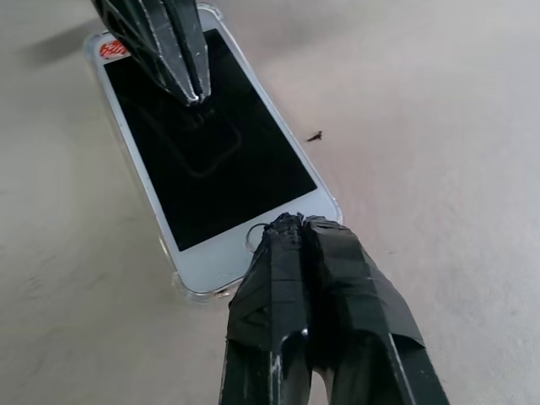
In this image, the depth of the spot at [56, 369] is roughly 10.0 cm.
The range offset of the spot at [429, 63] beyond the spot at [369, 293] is 8.6 cm.
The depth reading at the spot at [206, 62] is 12.0 cm.
